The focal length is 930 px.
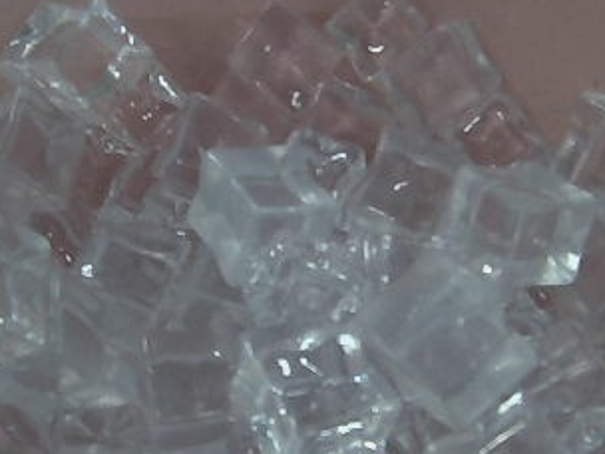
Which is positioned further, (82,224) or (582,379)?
(82,224)

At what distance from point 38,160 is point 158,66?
0.128 ft

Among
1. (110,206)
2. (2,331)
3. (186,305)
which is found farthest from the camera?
(110,206)

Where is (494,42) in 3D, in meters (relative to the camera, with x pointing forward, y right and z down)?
(0.223, 0.045, -0.043)

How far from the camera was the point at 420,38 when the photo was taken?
226 mm

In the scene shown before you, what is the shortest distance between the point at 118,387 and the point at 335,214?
57 millimetres

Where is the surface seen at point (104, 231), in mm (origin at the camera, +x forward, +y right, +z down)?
(196, -42, 1)

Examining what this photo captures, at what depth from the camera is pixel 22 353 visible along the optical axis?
0.539 ft

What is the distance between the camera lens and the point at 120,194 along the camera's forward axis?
21.1 cm

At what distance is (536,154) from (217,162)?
0.249 feet

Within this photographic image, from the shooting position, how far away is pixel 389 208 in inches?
8.03

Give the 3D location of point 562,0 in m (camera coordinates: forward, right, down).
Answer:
(0.210, 0.058, -0.050)

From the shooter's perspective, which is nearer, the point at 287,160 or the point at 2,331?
the point at 2,331

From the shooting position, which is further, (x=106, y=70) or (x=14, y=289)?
(x=106, y=70)

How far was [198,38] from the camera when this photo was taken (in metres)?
0.232

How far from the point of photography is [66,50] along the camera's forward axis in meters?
0.209

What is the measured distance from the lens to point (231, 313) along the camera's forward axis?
185 millimetres

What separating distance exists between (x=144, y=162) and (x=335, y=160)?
0.045m

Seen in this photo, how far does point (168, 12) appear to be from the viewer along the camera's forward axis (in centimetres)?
22.9

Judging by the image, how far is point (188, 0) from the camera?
0.753ft

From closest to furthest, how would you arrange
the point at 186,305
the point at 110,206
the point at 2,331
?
the point at 2,331 → the point at 186,305 → the point at 110,206

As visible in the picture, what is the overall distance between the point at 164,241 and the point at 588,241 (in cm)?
8.8
